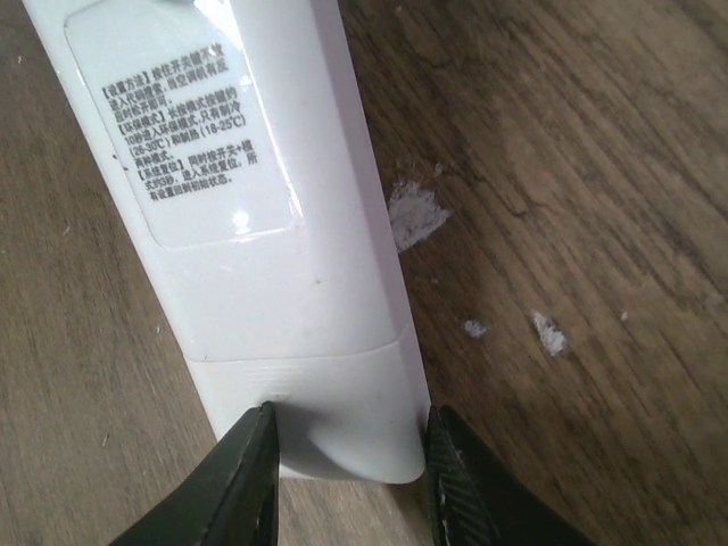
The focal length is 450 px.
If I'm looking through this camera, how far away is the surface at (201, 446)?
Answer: 5.1 inches.
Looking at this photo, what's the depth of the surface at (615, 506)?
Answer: 3.6 inches.
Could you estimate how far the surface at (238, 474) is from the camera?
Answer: 2.6 inches.
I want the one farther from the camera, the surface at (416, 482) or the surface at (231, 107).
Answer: The surface at (416, 482).
